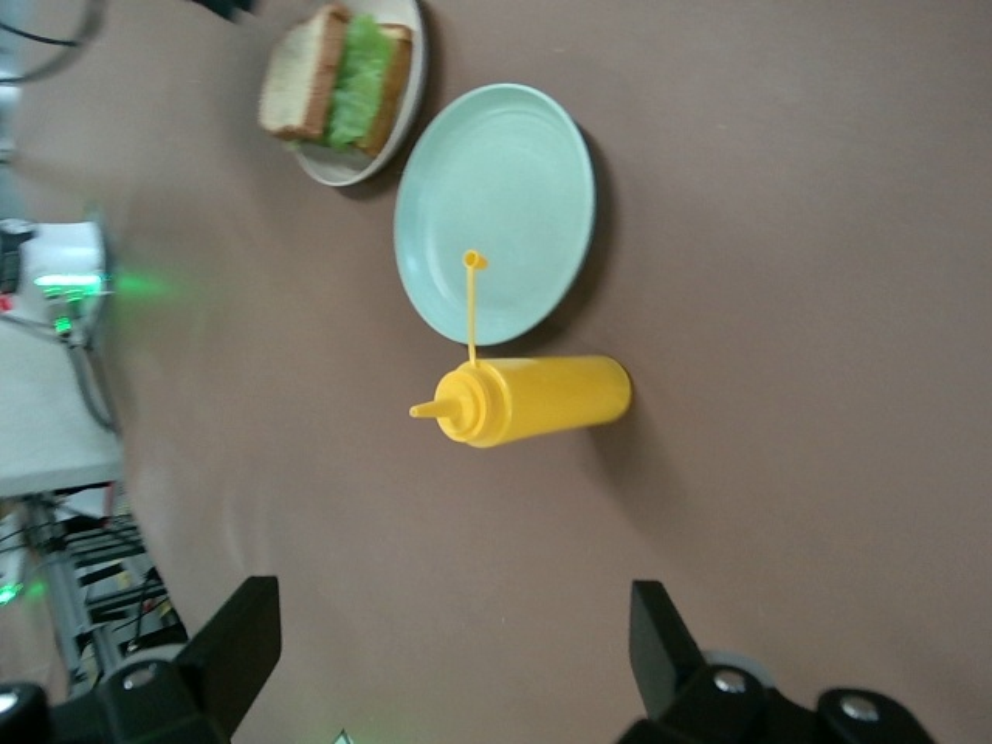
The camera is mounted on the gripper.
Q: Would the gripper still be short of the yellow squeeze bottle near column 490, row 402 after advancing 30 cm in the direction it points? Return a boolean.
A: false
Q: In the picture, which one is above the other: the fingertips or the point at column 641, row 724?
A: the fingertips
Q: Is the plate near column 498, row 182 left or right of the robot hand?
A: right
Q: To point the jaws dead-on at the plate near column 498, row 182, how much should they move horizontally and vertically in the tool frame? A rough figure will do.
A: right: 1 cm, then up: 18 cm
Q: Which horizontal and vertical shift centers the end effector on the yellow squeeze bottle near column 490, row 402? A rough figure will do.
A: right: 1 cm, then up: 3 cm
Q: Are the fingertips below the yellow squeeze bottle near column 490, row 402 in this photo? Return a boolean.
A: true
